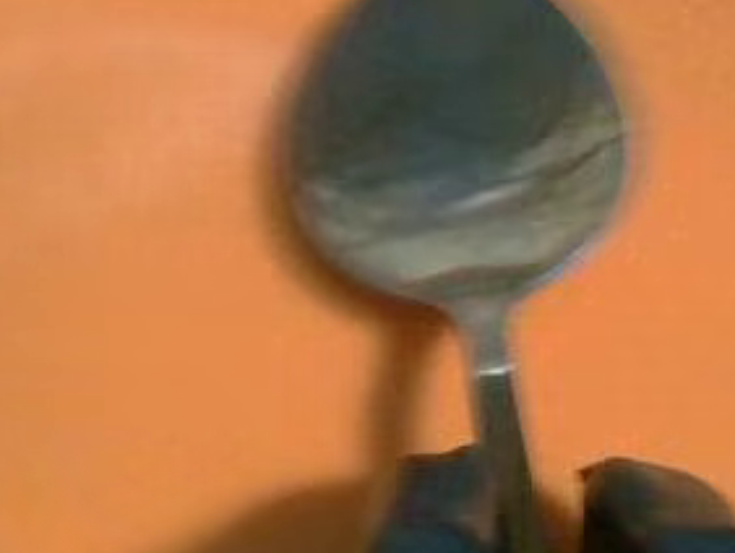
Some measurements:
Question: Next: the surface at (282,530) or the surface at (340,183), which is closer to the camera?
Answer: the surface at (282,530)

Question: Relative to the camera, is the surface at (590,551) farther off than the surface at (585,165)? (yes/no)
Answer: no

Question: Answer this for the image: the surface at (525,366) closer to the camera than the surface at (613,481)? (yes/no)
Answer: no

